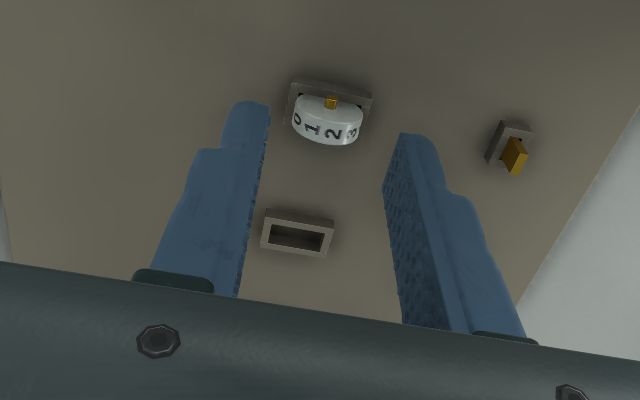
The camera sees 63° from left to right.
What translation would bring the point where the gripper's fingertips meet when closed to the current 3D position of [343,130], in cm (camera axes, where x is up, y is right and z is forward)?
(0.6, 0.5, 0.9)

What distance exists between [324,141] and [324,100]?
0.056 feet

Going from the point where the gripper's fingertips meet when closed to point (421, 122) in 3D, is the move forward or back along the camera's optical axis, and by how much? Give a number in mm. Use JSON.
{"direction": "forward", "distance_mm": 30}

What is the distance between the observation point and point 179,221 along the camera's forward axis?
3.75 inches

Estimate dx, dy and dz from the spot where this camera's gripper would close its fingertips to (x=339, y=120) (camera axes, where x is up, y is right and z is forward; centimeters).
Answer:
(0.9, 0.3, 0.8)

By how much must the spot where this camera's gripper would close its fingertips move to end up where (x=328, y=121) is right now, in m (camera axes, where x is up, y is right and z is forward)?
(0.009, 0.000, 0.006)

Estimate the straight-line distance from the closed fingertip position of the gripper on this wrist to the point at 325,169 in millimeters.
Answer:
42

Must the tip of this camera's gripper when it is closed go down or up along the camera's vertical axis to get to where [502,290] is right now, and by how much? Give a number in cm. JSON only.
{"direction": "down", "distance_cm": 3.2}

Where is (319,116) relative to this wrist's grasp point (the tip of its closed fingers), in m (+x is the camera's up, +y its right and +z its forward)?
(0.010, -0.003, 0.008)

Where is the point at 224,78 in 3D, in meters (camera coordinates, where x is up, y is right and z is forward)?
(0.040, -0.032, 0.174)

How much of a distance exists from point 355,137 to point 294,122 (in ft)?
0.07

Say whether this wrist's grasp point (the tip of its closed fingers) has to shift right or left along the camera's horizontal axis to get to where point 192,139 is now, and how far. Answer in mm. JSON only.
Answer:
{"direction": "left", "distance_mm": 48}

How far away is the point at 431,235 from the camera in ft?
0.36

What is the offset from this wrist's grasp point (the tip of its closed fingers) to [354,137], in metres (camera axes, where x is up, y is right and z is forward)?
(0.005, 0.008, 0.015)

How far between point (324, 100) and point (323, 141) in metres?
0.02

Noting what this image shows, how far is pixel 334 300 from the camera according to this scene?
0.23 m

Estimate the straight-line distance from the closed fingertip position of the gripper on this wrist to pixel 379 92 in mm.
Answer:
36

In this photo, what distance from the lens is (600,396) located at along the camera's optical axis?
66 millimetres

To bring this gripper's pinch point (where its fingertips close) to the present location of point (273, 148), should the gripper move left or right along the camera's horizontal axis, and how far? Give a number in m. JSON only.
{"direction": "left", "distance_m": 0.019}

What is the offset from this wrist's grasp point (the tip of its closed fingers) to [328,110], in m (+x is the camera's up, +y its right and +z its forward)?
(0.013, 0.000, 0.013)
